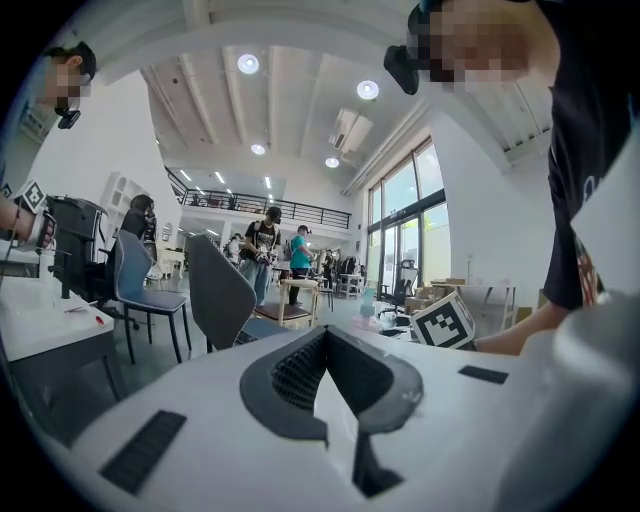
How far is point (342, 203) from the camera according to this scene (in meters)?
6.54

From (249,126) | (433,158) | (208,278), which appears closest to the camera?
(208,278)

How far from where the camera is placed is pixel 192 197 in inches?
193.65

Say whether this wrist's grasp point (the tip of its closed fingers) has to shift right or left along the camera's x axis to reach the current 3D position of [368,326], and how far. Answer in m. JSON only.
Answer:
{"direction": "right", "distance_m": 0.073}

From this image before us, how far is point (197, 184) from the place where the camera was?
6287 mm

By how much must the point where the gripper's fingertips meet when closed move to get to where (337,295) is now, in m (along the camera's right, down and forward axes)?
(0.493, 1.363, 4.784)

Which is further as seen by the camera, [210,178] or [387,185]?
[210,178]

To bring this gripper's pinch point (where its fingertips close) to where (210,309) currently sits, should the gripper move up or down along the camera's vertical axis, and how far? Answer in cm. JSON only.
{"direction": "down", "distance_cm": 12.7}

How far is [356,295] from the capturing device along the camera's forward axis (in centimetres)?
472.2

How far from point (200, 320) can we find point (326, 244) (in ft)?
21.49

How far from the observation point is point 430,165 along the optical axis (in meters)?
2.95

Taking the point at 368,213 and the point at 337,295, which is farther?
the point at 368,213

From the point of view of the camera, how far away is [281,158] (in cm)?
604.6

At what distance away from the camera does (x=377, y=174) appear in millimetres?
4757

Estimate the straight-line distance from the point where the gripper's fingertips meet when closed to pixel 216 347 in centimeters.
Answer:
55.4

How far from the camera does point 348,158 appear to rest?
5.04 meters

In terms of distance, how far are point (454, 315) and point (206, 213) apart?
6.78 metres

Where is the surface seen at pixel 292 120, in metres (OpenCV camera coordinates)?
(-1.057, -4.693, 4.307)

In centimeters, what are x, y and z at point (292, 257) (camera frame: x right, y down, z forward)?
(-53.4, 8.4, 267.5)

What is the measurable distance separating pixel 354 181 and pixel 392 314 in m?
4.98

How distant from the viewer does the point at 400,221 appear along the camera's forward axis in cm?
394.3

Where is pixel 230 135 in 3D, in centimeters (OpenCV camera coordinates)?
(-378.5, -484.7, 474.6)

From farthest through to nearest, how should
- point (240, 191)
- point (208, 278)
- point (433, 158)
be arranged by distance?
point (240, 191) → point (433, 158) → point (208, 278)

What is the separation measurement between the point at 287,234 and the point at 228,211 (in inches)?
97.38

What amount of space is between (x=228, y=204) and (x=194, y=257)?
21.466ft

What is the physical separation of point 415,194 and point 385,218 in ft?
4.20

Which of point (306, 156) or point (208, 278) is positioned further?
point (306, 156)
